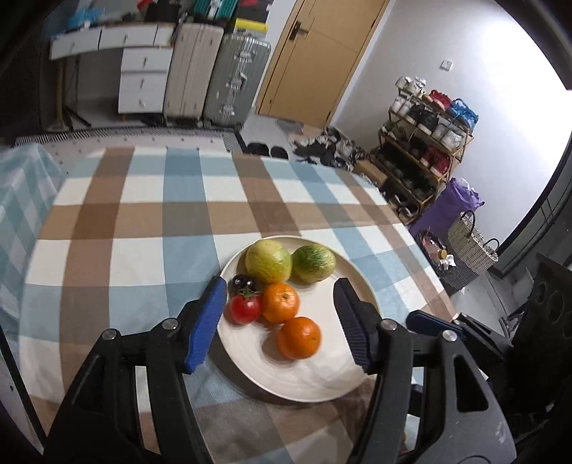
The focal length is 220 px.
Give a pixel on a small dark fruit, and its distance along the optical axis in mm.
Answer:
(243, 283), 213 mm

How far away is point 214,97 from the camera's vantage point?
1.329 metres

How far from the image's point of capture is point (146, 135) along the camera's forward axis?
1180 millimetres

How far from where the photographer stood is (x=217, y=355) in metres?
0.175

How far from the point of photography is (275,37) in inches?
57.85

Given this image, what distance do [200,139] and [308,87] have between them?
1.389m

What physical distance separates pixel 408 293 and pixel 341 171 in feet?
1.175

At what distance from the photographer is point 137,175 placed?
29.5 centimetres

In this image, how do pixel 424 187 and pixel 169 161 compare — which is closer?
pixel 169 161

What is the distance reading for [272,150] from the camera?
1517mm

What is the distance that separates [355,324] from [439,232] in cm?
148.4

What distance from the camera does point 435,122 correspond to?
1.149m

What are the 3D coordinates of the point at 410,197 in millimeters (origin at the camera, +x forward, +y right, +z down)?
(1472, 994, -199)

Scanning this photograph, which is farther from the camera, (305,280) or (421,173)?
(421,173)

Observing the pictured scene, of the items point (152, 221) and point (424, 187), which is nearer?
point (152, 221)

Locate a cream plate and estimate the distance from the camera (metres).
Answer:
(321, 378), 0.184 metres

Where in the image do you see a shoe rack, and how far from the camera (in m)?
(425,143), 1.324 m

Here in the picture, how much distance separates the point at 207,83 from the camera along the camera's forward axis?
48.51 inches

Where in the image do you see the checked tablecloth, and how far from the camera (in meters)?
(143, 221), 0.245 meters

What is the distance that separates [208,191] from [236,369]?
254 mm

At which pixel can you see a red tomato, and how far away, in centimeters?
(243, 309), 18.9 centimeters

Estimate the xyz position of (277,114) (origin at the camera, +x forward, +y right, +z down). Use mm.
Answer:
(2163, -32, -1182)
